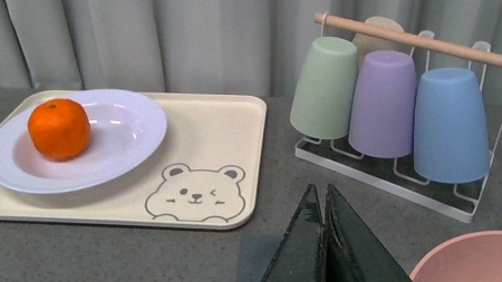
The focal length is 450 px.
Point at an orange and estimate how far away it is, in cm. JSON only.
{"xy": [57, 126], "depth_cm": 55.5}
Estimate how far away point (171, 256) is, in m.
0.457
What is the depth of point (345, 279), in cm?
8.0
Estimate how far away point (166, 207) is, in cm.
51.7
